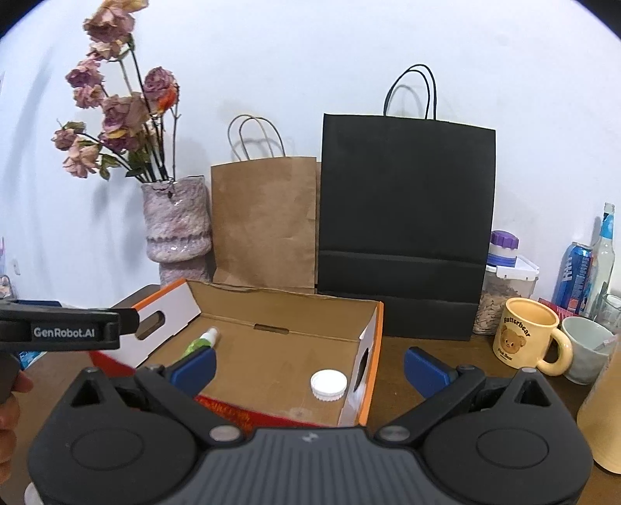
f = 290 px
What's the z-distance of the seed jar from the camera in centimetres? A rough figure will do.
38
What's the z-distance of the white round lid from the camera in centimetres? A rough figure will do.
31
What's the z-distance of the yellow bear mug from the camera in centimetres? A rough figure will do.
31
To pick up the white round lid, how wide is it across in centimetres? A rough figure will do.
4
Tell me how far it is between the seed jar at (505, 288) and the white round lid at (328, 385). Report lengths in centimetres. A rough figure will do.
32
